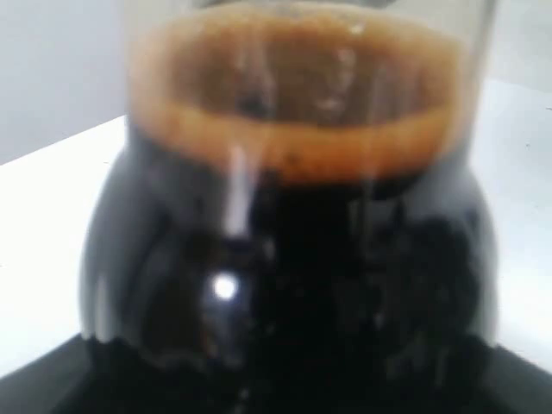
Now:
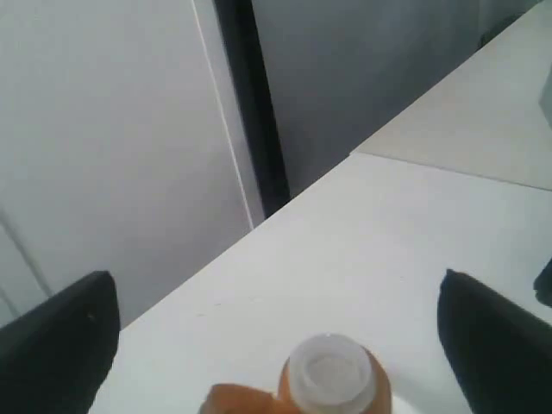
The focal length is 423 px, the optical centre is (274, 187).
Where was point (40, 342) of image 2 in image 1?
on the gripper
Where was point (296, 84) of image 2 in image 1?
out of view
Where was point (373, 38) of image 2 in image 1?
out of view
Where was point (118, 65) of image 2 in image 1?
out of view
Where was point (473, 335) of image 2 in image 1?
on the gripper
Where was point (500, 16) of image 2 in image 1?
out of view
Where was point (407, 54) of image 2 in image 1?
out of view
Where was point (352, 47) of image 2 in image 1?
out of view
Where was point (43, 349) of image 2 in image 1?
on the gripper
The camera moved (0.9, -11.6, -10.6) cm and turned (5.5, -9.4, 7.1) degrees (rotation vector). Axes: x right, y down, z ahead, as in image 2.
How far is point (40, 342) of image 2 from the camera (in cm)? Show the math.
In image 1: it moves with the camera, so can't triangulate
Estimated depth ≈ 8.4 cm
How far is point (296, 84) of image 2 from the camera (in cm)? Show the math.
In image 1: out of view, so can't triangulate
Estimated depth ≈ 108.6 cm
